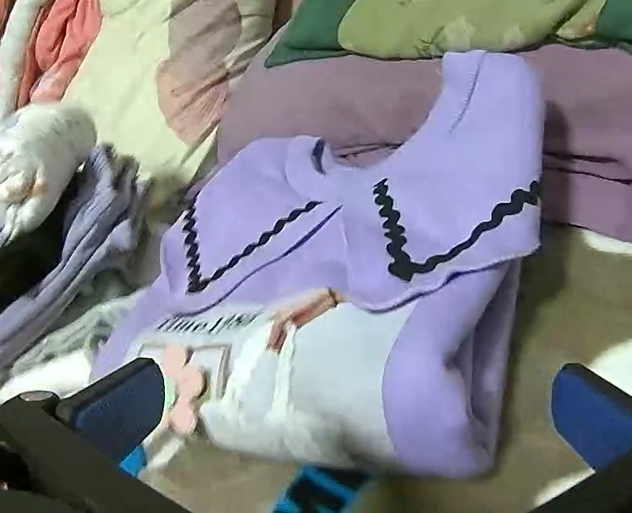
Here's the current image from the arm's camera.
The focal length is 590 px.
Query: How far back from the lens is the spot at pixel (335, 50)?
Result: 45.3 cm
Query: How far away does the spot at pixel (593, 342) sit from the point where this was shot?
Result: 21.3 cm
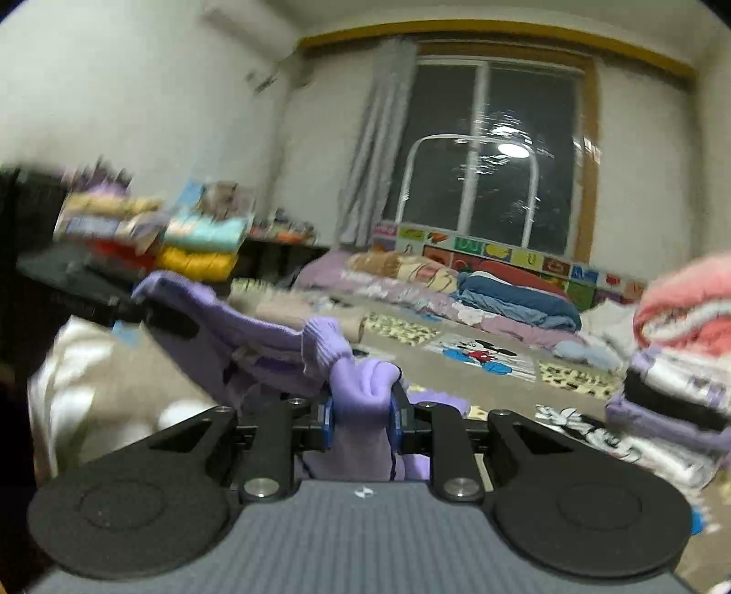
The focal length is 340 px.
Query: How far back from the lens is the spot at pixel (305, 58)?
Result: 229.3 cm
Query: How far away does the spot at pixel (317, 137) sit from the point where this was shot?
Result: 227.3 cm
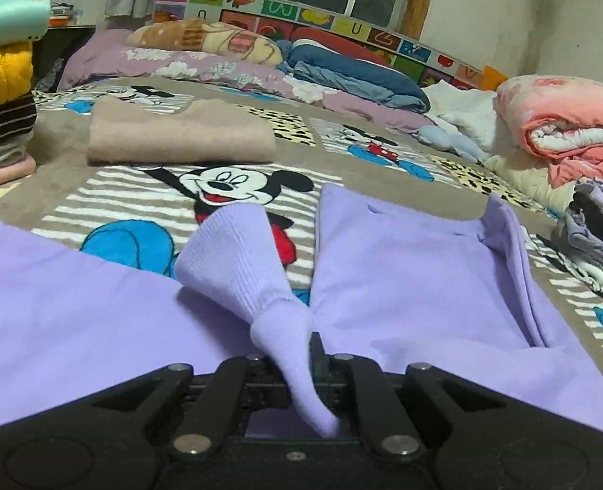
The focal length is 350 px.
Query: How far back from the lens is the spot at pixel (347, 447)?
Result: 5.9 cm
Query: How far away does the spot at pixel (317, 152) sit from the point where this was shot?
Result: 59.1 cm
